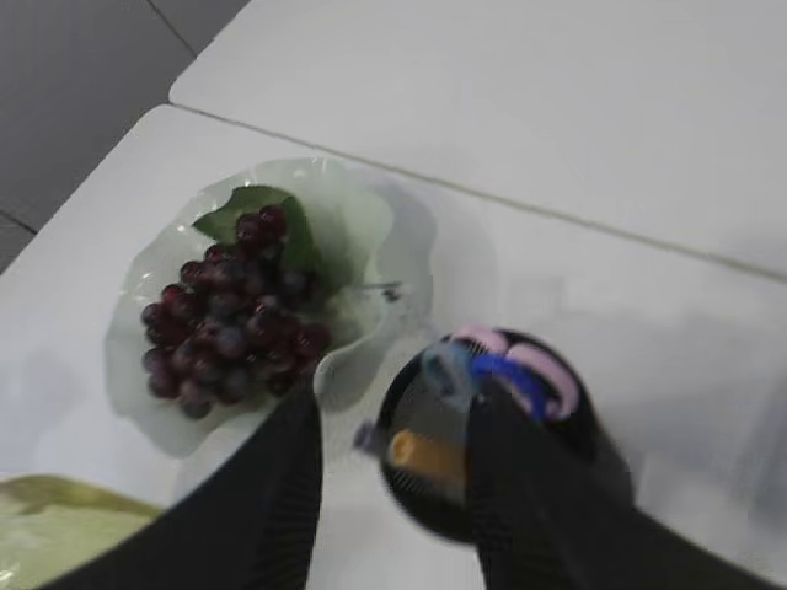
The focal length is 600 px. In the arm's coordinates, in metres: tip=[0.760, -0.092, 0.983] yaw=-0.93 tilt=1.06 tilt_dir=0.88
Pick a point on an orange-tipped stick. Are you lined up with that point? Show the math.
Orange-tipped stick: at (424, 454)
Where the gripper would land if it went straight down: (557, 551)
Error right in the picture ≈ -0.023 m
Error up in the picture ≈ 0.016 m
Picture right, in the arm's axes = (cos(yaw), sin(yaw)) = (cos(-0.93), sin(-0.93)) = (0.598, -0.802)
Picture up, in the arm's axes = (-sin(yaw), cos(yaw)) = (0.802, 0.598)
Move = error right × picture right + error up × picture up = -0.023 × (0.598, -0.802) + 0.016 × (0.802, 0.598) = (-0.001, 0.028) m
Goal = tip + move = (0.760, -0.092) + (-0.001, 0.028) = (0.759, -0.064) m
Length of the move = √((-0.001)² + 0.028²) = 0.028 m
Lined up (within 0.02 m)? 0.028 ≥ 0.02, so no
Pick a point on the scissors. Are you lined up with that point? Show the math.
Scissors: at (517, 370)
Where the gripper would land if it went straight down: (557, 551)
Error right in the picture ≈ 0.013 m (measured parallel to the ground, though from here the point appears left of the landing spot)
Error up in the picture ≈ 0.039 m
Picture right, in the arm's axes = (cos(yaw), sin(yaw)) = (cos(-0.93), sin(-0.93)) = (0.598, -0.802)
Picture up, in the arm's axes = (-sin(yaw), cos(yaw)) = (0.802, 0.598)
Move = error right × picture right + error up × picture up = 0.013 × (0.598, -0.802) + 0.039 × (0.802, 0.598) = (0.039, 0.013) m
Goal = tip + move = (0.760, -0.092) + (0.039, 0.013) = (0.799, -0.079) m
Length of the move = √(0.039² + 0.013²) = 0.041 m
Lined up (within 0.02 m)? 0.041 ≥ 0.02, so no
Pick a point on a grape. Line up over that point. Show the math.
Grape: at (235, 325)
Where the gripper would land if it went straight down: (557, 551)
Error right in the picture ≈ -0.159 m
Error up in the picture ≈ 0.128 m
Picture right, in the arm's axes = (cos(yaw), sin(yaw)) = (cos(-0.93), sin(-0.93)) = (0.598, -0.802)
Picture up, in the arm's axes = (-sin(yaw), cos(yaw)) = (0.802, 0.598)
Move = error right × picture right + error up × picture up = -0.159 × (0.598, -0.802) + 0.128 × (0.802, 0.598) = (0.008, 0.204) m
Goal = tip + move = (0.760, -0.092) + (0.008, 0.204) = (0.768, 0.112) m
Length of the move = √(0.008² + 0.204²) = 0.204 m
Already lined up (within 0.02 m)? 0.204 ≥ 0.02, so no
